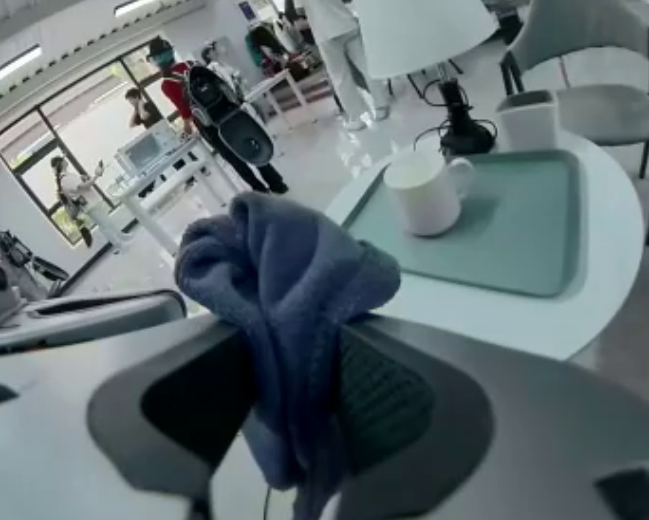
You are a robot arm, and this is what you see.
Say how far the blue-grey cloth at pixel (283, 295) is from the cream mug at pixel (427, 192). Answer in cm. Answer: 29.4 cm.
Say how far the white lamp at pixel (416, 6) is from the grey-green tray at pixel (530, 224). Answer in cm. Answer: 30.8 cm.
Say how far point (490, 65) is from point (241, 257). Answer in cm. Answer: 292.2 cm.
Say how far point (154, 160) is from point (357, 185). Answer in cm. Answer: 186.4 cm.
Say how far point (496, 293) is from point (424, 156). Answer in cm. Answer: 19.0 cm.
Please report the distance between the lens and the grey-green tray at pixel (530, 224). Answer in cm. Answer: 32.2 cm.
